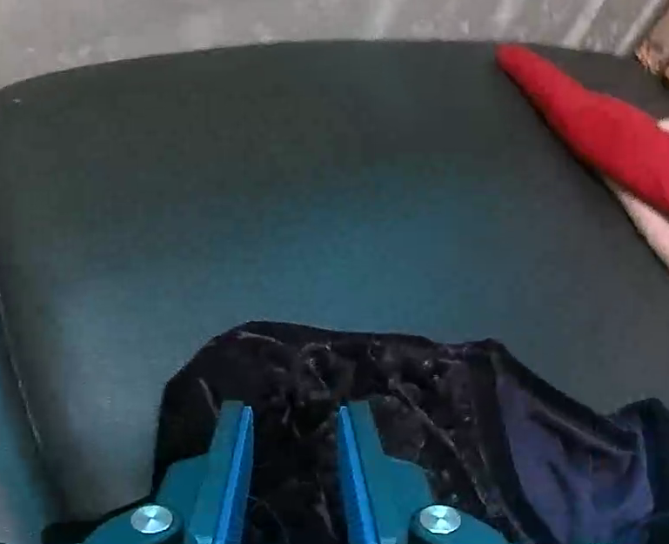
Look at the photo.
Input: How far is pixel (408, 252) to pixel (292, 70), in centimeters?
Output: 16.7
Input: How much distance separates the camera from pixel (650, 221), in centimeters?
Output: 41.5
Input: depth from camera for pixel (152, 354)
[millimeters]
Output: 229
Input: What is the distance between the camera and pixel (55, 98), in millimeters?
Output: 291
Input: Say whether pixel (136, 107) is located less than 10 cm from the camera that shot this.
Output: no
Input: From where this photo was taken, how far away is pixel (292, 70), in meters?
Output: 0.373
